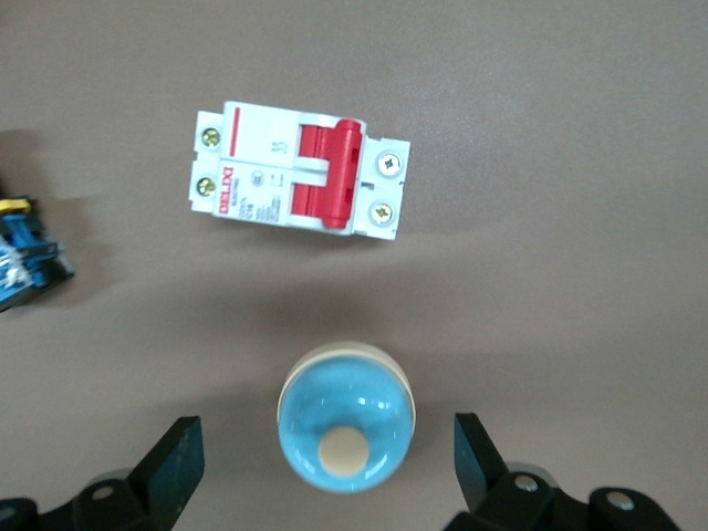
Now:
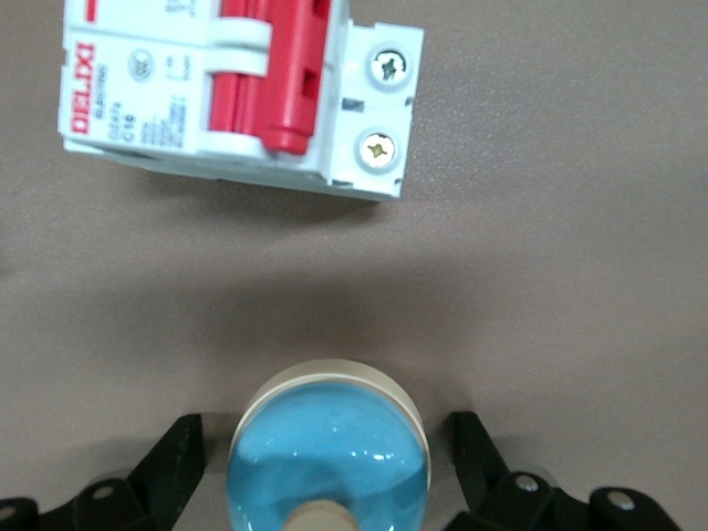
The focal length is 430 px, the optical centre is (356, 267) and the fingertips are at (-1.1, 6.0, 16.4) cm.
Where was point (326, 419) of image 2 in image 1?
[345, 379]
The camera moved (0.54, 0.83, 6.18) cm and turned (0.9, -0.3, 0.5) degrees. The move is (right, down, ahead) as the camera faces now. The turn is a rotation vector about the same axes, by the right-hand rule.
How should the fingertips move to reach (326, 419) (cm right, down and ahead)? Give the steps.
Match in image 1: (345, 379)
Lens distortion: small
Corrected for the turn = (345, 379) rotated by (-0.9, 0.3, -0.5) degrees = (348, 386)
Parallax in y = 386 - 419 = -33 px
Pixels from centre = 386 - 267 = 119 px
Depth = (focal length * move down - pixels from centre * move ahead) / parallax = (430 * 0.83 - 119 * 6.18) / (-33) = (356.9 - 735.42) / (-33) = -378.52 / (-33) = 11.5 cm
Right of the camera = (x - centre x) * depth / focal length = (326 - 356) * 11.5 / 430 = -0.8 cm
Down from the camera = (y - centre y) * depth / focal length = (419 - 267) * 11.5 / 430 = 4.1 cm
From the fingertips = (right, down, depth) - fingertips = (-0.8, 4.1, 11.5) - (-1.1, 6.0, 16.4) = (0.3, -1.9, -4.9) cm
Between the fingers? no
